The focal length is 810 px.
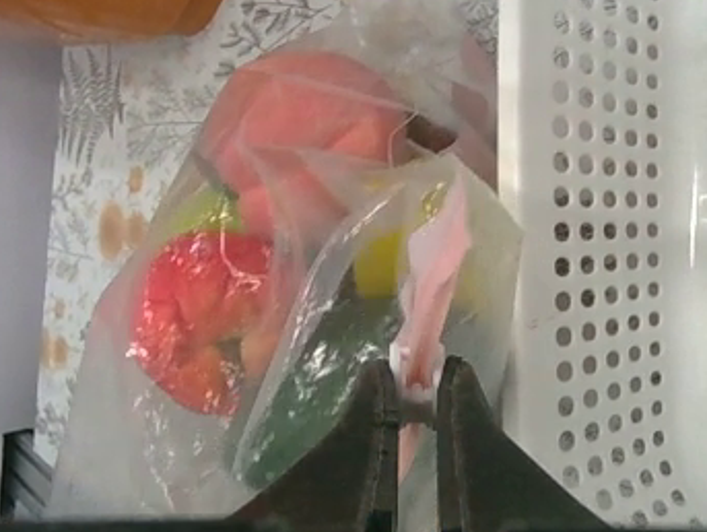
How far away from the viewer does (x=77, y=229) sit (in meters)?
0.703

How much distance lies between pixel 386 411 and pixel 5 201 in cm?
71.4

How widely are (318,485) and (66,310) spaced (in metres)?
0.674

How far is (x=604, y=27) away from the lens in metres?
0.274

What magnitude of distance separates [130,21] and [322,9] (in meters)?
0.132

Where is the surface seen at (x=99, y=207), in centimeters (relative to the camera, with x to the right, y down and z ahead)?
(-20.1, -4.7, 67.0)

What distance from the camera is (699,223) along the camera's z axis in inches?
11.42

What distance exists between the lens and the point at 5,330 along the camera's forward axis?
2.542ft

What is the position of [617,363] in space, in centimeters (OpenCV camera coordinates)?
(9.3, 3.5, 27.9)

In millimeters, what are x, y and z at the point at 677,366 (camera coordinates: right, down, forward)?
(121, 37, 292)

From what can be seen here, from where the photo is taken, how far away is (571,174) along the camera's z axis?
0.872 feet

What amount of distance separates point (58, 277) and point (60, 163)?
0.323ft

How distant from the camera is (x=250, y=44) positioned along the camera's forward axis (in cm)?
51.4

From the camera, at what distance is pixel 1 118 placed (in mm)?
734

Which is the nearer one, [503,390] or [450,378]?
[450,378]

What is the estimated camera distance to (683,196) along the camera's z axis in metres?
0.292

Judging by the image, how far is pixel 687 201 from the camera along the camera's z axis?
11.48 inches

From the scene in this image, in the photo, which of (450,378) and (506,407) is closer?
(450,378)

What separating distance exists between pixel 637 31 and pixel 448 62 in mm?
120

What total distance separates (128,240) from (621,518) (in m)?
0.462
